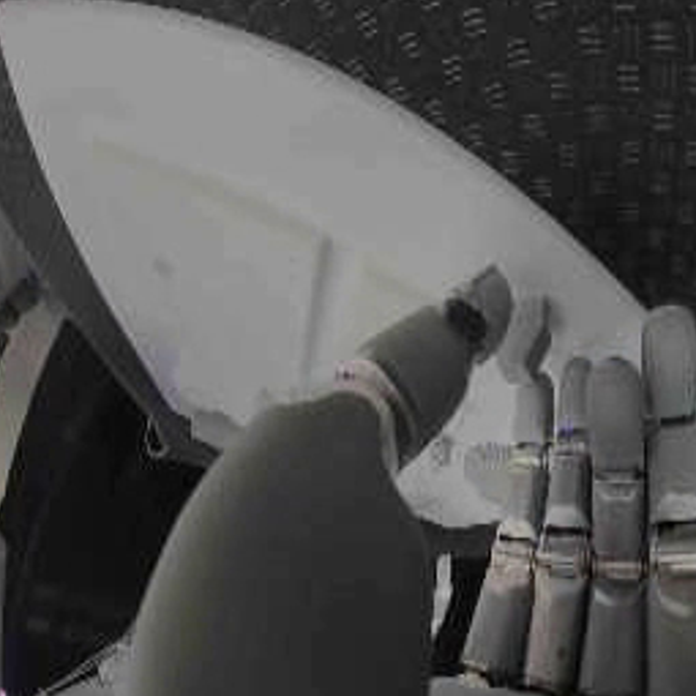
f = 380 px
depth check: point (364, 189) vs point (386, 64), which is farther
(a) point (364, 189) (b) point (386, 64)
(a) point (364, 189)
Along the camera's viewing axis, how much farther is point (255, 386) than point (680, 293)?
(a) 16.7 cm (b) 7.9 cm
(a) 16.7 cm
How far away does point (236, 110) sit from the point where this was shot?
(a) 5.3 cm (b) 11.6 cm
(b) 11.6 cm
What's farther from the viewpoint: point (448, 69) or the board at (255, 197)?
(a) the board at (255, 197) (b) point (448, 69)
(a) the board at (255, 197)
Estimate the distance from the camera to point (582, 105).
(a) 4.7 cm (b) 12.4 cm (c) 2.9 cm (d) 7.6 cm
(d) 7.6 cm
